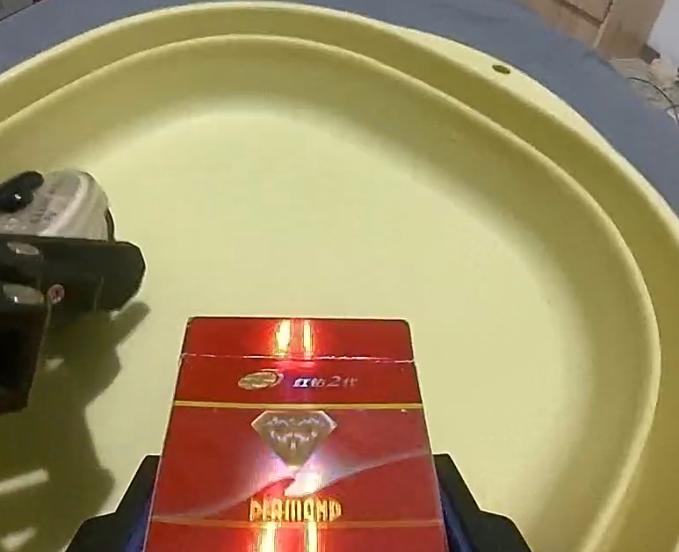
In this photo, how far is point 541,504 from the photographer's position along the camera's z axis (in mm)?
130

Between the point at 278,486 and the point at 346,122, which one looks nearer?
the point at 278,486

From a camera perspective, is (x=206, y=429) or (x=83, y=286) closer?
(x=206, y=429)

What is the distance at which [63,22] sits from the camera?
28.8 cm

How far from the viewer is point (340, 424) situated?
0.104 meters

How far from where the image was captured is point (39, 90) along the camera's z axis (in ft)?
0.575

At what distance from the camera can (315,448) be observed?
9.9 centimetres

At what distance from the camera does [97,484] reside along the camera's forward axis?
12.6 cm

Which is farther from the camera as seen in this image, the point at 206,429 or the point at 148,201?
the point at 148,201

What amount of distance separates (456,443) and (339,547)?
7.2 cm

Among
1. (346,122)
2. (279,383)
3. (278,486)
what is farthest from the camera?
(346,122)

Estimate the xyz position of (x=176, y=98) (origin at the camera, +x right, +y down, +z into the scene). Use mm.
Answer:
(-67, -77, 217)

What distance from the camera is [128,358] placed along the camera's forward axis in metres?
0.149

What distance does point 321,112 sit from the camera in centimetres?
22.6

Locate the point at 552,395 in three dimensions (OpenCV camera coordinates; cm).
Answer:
(6.6, 3.5, 15.7)

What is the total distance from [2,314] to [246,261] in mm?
102

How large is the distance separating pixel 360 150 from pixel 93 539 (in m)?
0.178

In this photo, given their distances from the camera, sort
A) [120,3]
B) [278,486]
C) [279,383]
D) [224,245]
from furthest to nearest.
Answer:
[120,3] → [224,245] → [279,383] → [278,486]

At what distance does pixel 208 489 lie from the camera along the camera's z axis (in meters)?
0.090

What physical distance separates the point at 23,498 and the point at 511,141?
0.198 metres

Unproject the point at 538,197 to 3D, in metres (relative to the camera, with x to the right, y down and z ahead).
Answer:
(0.073, -0.030, 0.191)

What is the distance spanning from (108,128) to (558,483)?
20.3 centimetres

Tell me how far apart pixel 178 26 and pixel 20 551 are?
7.88 inches
